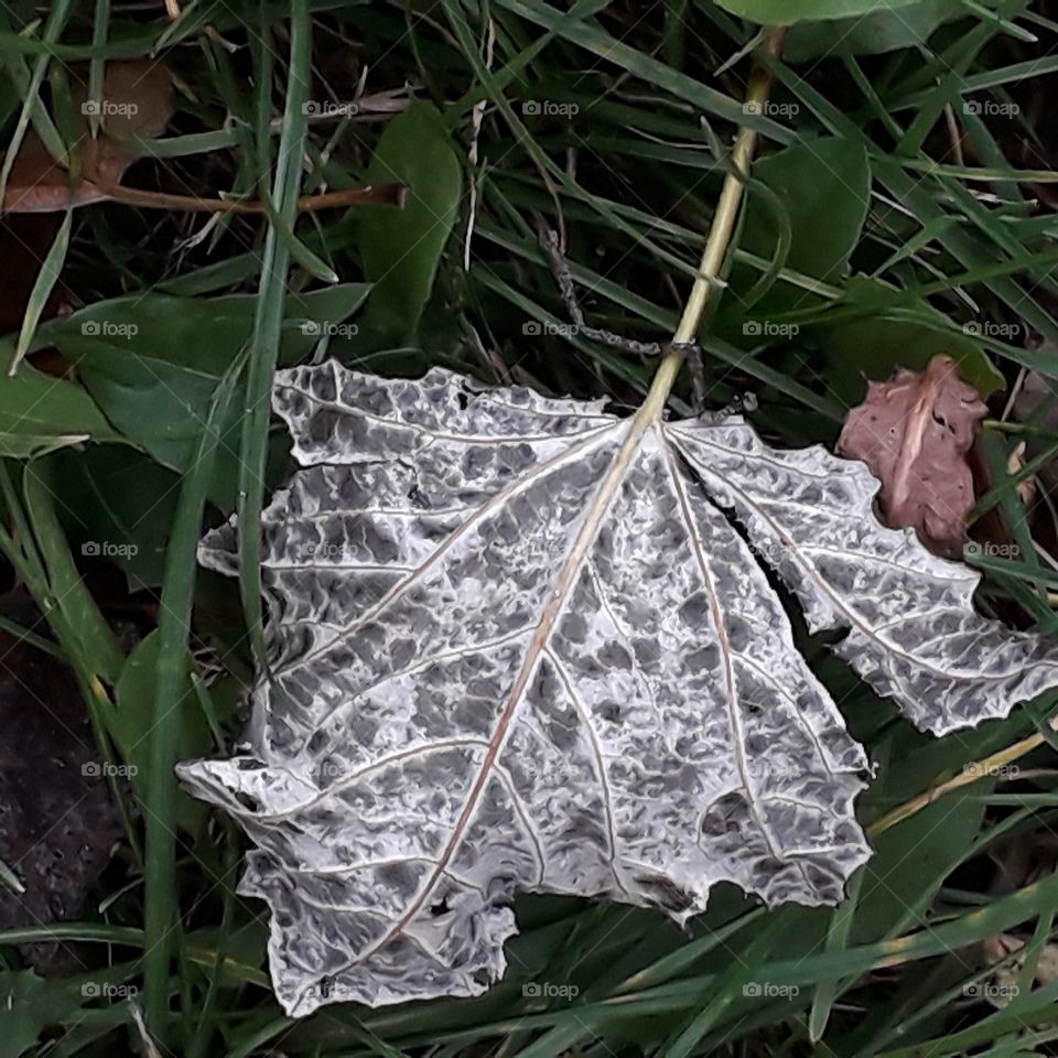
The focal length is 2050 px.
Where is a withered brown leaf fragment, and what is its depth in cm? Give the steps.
Pixel: (919, 451)
Endpoints: (908, 371), (935, 552)
Span in pixels = sqrt((935 - 908)^2 + (552 - 371)^2) = 183 px
True span ≈ 2.2 cm
Depth = focal length * true span / span in pixels = 2050 * 2.2 / 183 = 24.6 cm
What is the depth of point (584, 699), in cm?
22.8
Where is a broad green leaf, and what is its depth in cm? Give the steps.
Pixel: (182, 363)
Endpoints: (20, 373), (360, 303)
Span in pixels = sqrt((360 - 20)^2 + (373 - 303)^2) = 347 px
True span ≈ 4.1 cm
Depth = focal length * true span / span in pixels = 2050 * 4.1 / 347 = 24.2 cm
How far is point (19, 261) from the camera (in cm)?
24.3
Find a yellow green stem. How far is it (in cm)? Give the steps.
Pixel: (716, 237)
Endpoints: (654, 419), (783, 29)
Span in pixels = sqrt((783 - 654)^2 + (419 - 29)^2) = 411 px
True span ≈ 4.9 cm
Depth = focal length * true span / span in pixels = 2050 * 4.9 / 411 = 24.4 cm
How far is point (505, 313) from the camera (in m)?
0.254
